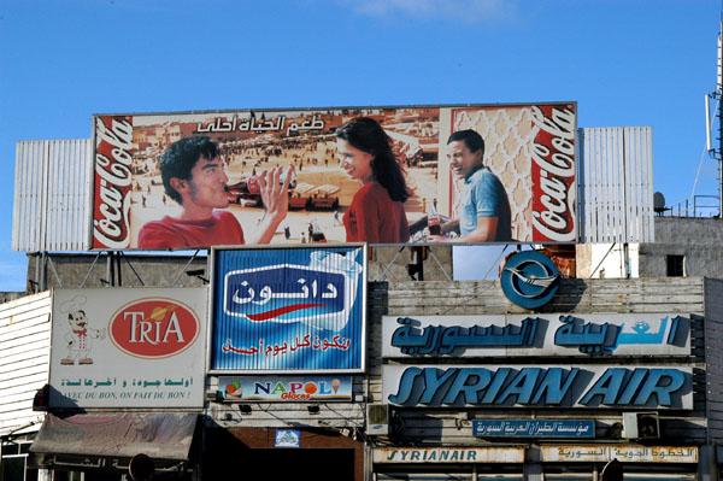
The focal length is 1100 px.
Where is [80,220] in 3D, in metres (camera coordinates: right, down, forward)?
(-8.31, -0.61, 32.38)

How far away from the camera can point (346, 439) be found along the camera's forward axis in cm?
2858

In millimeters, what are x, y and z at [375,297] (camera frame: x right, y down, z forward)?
(370, 1510, 29219)

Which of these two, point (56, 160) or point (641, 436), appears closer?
point (641, 436)

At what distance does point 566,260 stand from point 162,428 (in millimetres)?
17265

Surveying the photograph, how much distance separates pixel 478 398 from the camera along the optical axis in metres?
28.1

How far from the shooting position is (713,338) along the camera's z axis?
2812 centimetres

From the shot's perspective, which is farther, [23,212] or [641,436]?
[23,212]

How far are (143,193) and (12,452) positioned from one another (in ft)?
27.7

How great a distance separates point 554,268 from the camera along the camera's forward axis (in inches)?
1126

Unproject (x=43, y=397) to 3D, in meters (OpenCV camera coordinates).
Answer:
(-8.67, 4.28, 29.92)

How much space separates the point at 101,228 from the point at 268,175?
16.9 feet

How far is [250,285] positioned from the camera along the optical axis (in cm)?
2983

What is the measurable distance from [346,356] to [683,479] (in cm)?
906

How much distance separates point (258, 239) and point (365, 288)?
3.86 meters

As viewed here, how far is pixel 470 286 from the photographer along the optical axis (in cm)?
2900

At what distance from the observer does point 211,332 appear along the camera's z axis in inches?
1161

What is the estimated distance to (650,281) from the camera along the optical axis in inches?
1121

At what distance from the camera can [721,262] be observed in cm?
4412

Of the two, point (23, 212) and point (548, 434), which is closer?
point (548, 434)

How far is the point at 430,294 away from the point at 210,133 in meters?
8.24
